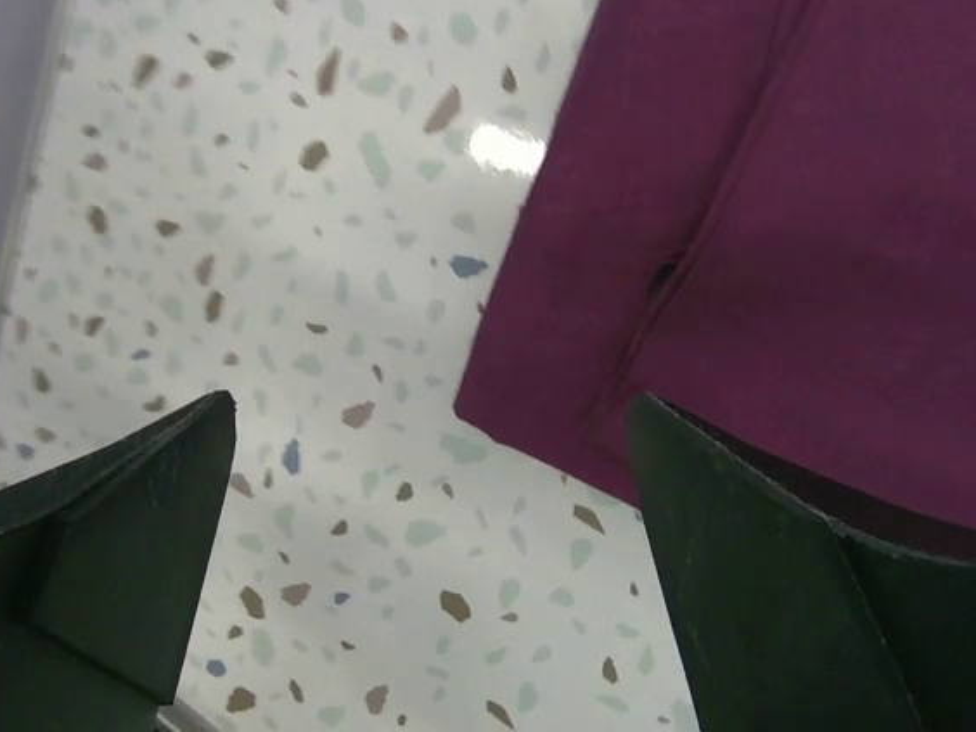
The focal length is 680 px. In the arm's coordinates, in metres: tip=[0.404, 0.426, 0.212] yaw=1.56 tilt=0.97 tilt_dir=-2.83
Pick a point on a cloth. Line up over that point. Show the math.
Cloth: pixel (743, 246)
Spot straight below the gripper: (595, 374)
Gap right in the image ≈ 0.061 m
Gap up in the image ≈ 0.050 m
Image right, in the arm's axes = (cos(yaw), sin(yaw)) = (cos(1.56), sin(1.56)) = (0.011, 1.000)
Image up, in the arm's axes = (-sin(yaw), cos(yaw)) = (-1.000, 0.011)
Move = gap right · image right + gap up · image up = 0.061 · (0.011, 1.000) + 0.050 · (-1.000, 0.011) = (-0.049, 0.062) m
New position = tip + move = (0.404, 0.426) + (-0.049, 0.062) = (0.355, 0.488) m
Distance to move = √((-0.049)² + 0.062²) = 0.079 m
Lined up before the move (within 0.02 m)? 0.079 ≥ 0.02, so no
